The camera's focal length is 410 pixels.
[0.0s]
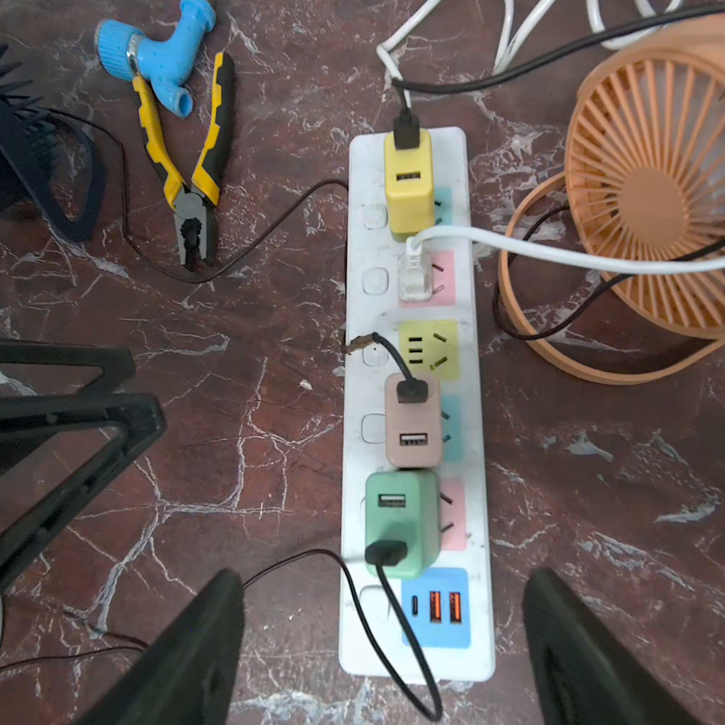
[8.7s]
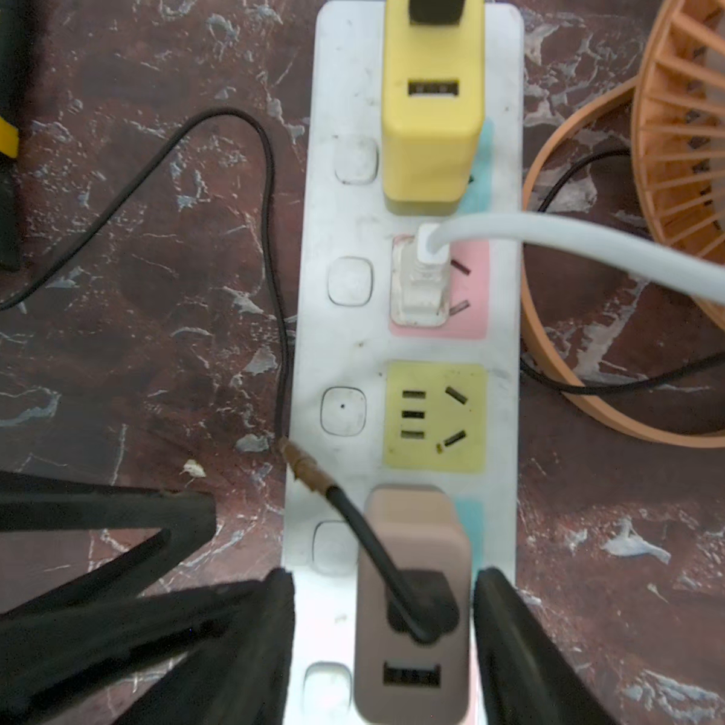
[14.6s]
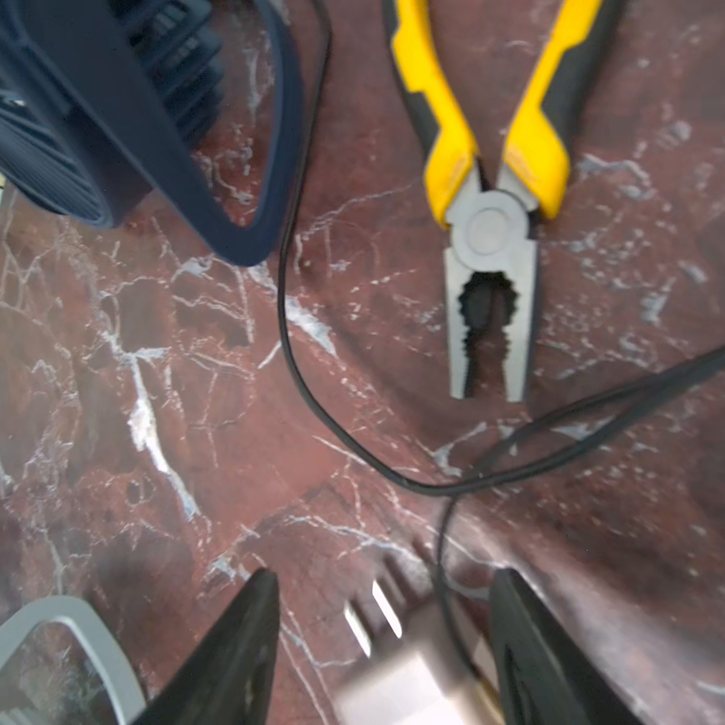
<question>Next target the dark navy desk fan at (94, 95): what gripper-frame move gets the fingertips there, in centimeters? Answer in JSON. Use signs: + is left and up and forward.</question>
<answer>{"left_cm": 7.4, "up_cm": 9.7, "forward_cm": 5.6}</answer>
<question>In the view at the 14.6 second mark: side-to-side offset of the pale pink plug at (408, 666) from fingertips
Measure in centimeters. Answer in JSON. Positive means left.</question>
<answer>{"left_cm": -0.8}</answer>
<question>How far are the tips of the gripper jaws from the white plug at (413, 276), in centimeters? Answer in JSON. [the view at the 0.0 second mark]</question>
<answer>{"answer_cm": 16.6}</answer>
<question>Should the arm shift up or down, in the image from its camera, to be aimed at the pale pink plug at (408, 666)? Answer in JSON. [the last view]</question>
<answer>{"answer": "down"}</answer>
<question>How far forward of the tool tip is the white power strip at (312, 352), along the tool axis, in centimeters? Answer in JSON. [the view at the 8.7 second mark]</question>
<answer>{"answer_cm": 6.5}</answer>
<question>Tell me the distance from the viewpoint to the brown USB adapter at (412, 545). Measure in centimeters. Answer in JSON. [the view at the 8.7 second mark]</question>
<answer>{"answer_cm": 9.1}</answer>
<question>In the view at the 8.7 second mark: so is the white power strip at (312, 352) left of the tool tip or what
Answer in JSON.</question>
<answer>{"answer": true}</answer>
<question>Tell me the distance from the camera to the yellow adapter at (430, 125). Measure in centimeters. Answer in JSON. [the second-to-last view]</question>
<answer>{"answer_cm": 10.0}</answer>
